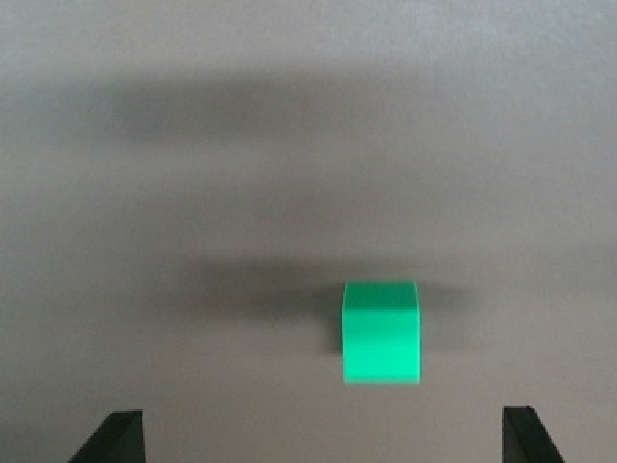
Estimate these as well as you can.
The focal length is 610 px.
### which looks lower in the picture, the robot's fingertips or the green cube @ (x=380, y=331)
the robot's fingertips

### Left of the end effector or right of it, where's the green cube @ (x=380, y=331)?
right

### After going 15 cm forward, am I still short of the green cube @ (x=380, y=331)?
no

